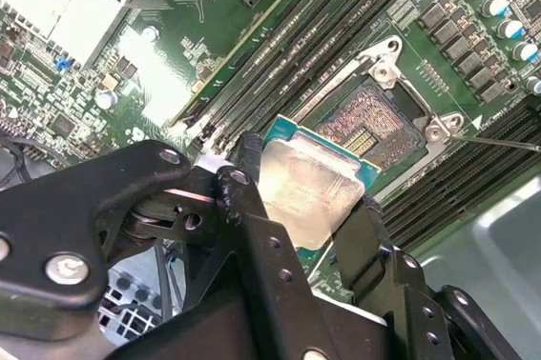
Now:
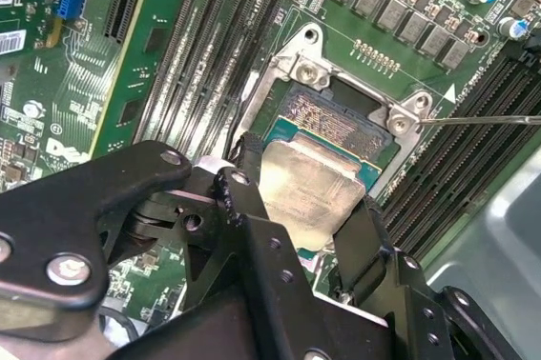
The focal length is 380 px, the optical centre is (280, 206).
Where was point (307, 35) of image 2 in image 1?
[390, 44]
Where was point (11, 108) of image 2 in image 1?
[132, 27]
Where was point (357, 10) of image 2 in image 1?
[433, 38]
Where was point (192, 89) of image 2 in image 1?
[287, 58]
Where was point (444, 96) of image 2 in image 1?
[472, 122]
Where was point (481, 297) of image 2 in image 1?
[458, 284]
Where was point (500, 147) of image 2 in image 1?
[500, 173]
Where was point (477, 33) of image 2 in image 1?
[510, 82]
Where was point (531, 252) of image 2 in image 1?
[505, 256]
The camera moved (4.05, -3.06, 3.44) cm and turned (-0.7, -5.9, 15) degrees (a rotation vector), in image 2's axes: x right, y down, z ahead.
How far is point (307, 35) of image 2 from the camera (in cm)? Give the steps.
In image 1: (390, 44)
Lens distortion: small
Corrected for the turn = (390, 44) rotated by (0.7, 5.9, -15) degrees = (385, 5)
Shift in x = 385 - 307 = 78 px
Pixels from centre = 385 - 280 = 105 px
Depth = (focal length · move right - pixels from centre · move ahead) / shift = (380 · 4.05 - 105 · 3.44) / 78 = (1539 - 361.2) / 78 = 1177.8 / 78 = 15.1 cm
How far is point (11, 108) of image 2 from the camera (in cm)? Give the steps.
In image 1: (132, 27)
Lens distortion: small
Corrected for the turn = (132, 27) rotated by (0.7, 5.9, -15) degrees = (135, 67)
Shift in x = 135 - 11 = 124 px
Pixels from centre = 135 - 280 = -145 px
Depth = (focal length · move right - pixels from centre · move ahead) / shift = (380 · 4.05 - (-145) · 3.44) / 124 = (1539 - (-498.8)) / 124 = 2037.8 / 124 = 16.4 cm
